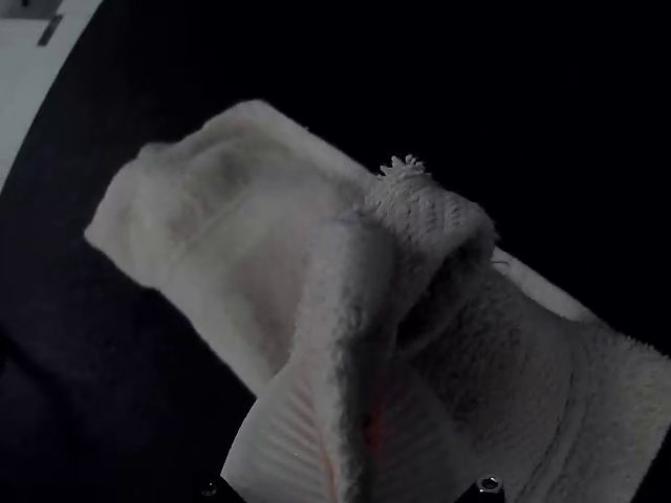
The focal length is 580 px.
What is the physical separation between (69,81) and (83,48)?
0.122ft

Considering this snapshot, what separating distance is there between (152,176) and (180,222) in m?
0.04

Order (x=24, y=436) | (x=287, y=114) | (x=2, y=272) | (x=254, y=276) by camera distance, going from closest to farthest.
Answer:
(x=254, y=276), (x=287, y=114), (x=24, y=436), (x=2, y=272)

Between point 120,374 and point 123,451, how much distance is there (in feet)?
0.15

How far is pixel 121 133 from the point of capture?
0.38 m

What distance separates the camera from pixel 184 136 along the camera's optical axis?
13.36 inches

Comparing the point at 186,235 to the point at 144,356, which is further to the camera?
the point at 144,356

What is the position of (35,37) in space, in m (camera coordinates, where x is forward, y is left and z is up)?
(0.632, 0.427, 0.312)

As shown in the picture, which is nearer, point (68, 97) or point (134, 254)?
point (134, 254)

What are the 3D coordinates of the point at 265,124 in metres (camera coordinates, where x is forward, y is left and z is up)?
(0.293, 0.040, 0.072)

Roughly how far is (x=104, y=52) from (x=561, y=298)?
431mm

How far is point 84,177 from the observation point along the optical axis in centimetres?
39.7

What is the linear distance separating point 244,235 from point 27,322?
0.873 ft

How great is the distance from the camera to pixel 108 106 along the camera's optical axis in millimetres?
406

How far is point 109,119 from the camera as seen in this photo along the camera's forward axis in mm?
399

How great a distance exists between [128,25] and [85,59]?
0.06 metres

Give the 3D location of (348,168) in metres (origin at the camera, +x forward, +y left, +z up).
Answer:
(0.259, -0.002, 0.042)

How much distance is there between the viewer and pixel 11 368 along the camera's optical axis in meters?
0.40

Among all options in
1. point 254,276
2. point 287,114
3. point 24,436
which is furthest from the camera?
point 24,436

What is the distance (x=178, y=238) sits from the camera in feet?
0.84

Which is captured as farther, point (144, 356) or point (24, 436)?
point (24, 436)

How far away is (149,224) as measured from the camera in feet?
0.86

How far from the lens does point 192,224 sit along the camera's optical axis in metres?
0.26
